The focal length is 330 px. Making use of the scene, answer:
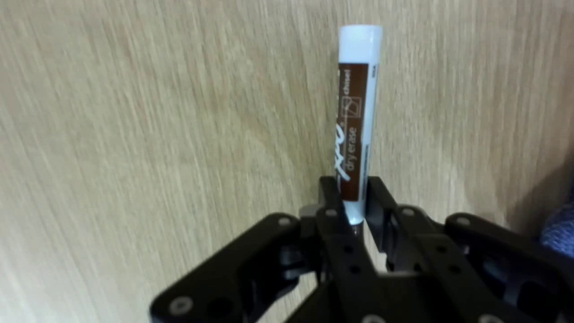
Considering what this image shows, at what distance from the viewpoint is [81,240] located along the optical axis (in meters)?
0.194

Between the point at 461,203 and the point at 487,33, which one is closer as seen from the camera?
the point at 487,33

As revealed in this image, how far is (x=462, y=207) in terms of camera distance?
0.618ft

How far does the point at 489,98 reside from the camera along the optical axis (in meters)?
0.170

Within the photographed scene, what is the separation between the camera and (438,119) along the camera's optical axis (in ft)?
0.567

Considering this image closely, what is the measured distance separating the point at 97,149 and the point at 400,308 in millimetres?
168

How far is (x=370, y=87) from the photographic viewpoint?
13.8cm

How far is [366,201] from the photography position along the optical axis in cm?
15.6

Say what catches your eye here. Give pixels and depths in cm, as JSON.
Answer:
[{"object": "marker", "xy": [354, 112], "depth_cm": 14.0}]

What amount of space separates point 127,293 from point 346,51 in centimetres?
19.1

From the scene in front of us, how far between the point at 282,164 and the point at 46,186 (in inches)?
5.20

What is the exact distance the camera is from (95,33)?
160 mm

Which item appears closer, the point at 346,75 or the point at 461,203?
the point at 346,75

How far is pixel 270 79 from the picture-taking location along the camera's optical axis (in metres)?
0.166

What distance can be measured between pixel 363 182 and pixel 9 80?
184 millimetres

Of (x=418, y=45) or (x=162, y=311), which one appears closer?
(x=162, y=311)

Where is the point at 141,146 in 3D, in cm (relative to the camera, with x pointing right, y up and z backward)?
(-7.9, 0.9, -17.7)

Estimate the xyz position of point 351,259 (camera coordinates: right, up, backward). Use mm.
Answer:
(18, -27, -93)
